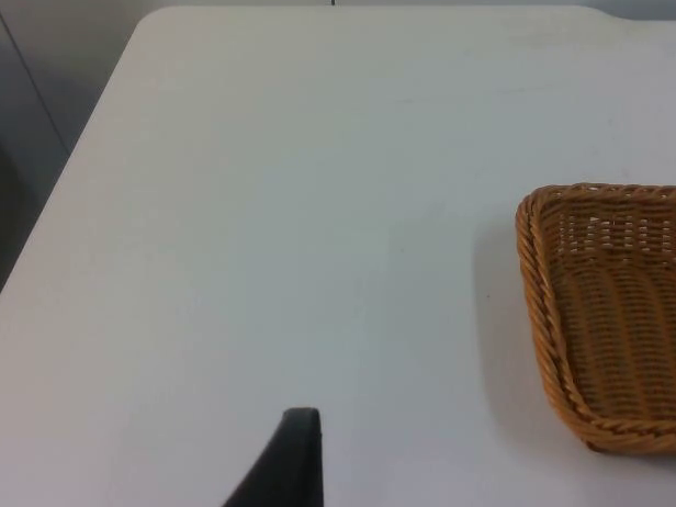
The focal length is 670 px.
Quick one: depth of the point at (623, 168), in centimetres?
The camera is 57.9 cm from the point at (623, 168).
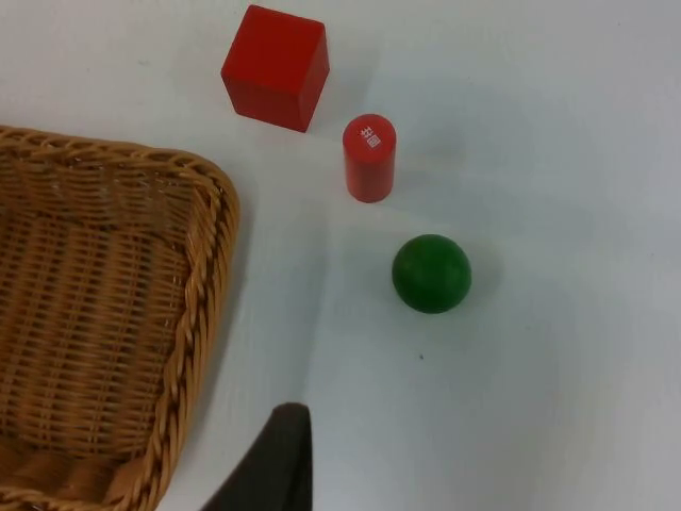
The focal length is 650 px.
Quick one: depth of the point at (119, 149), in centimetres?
The camera is 34.9 cm from the point at (119, 149).
